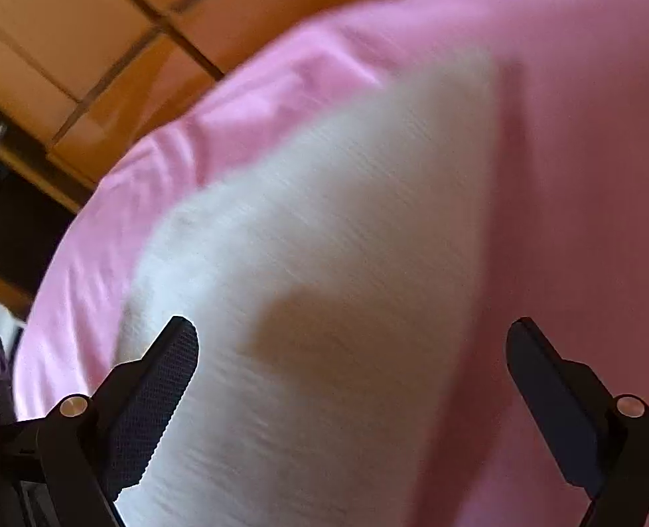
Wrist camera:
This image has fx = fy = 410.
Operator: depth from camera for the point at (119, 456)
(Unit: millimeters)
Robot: Roughly 75 mm.
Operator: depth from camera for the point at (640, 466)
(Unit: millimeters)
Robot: Roughly 51 mm.
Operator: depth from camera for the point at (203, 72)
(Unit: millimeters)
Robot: Roughly 537 mm.
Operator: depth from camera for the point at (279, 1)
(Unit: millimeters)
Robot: Roughly 392 mm.
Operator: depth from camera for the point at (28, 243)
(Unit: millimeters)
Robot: Roughly 1625 mm.
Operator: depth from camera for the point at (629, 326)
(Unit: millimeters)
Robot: Roughly 132 mm.
